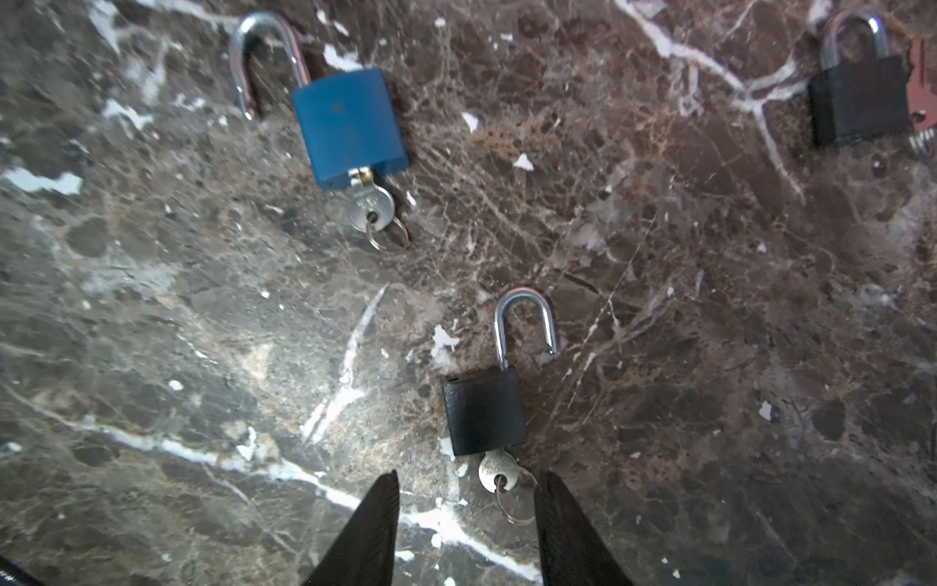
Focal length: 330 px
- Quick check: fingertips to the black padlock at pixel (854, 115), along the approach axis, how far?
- Roughly 8.8 cm
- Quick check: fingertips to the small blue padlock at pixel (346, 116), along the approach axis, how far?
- Roughly 8.1 cm
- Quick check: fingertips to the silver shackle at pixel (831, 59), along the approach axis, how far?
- Roughly 10.3 cm
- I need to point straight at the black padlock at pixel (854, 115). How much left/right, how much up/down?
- Right 16.0 cm, up 9.2 cm
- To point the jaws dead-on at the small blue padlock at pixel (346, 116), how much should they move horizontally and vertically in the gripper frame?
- Left 4.3 cm, up 9.1 cm
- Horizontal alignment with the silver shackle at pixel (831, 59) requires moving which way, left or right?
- Right
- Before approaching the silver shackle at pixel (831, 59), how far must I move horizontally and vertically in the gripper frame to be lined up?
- Right 15.5 cm, up 11.1 cm
